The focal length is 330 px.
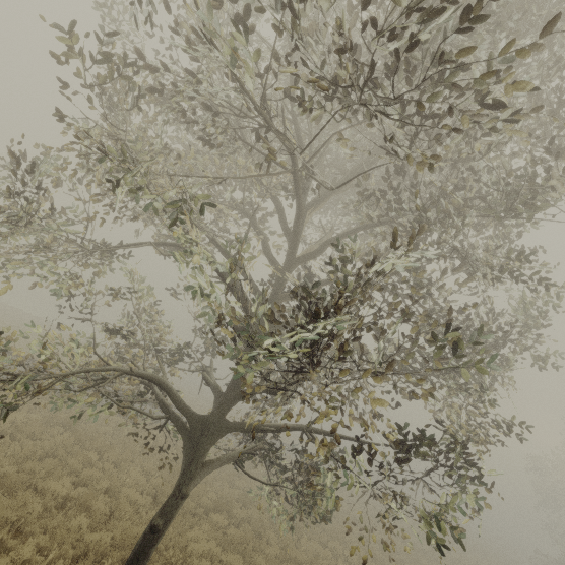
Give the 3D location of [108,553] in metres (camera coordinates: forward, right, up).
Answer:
(7.97, -4.06, -6.32)

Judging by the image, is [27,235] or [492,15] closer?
[492,15]

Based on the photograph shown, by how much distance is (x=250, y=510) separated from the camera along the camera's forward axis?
13.7 m

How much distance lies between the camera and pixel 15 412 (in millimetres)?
12417

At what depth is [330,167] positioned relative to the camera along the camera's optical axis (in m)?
11.4

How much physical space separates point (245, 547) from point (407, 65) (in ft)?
47.9

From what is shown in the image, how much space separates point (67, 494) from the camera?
9.47 metres

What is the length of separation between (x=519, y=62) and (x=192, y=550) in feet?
48.0

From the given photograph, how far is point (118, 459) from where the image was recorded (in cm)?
1308

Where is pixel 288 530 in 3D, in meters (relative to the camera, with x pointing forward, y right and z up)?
(10.17, 0.20, -7.57)

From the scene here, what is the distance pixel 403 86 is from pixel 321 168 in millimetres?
4448

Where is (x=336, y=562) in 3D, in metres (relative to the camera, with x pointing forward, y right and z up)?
(12.58, 2.10, -10.58)

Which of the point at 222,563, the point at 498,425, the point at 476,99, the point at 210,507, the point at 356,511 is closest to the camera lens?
the point at 476,99

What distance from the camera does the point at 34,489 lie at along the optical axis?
9.32 m

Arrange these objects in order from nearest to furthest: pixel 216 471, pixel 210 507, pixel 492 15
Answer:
1. pixel 492 15
2. pixel 210 507
3. pixel 216 471

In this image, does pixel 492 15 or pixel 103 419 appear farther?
pixel 103 419

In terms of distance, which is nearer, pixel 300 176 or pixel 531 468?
pixel 300 176

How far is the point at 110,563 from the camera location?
23.5 feet

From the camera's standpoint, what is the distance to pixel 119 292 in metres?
8.76

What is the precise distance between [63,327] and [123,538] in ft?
17.6
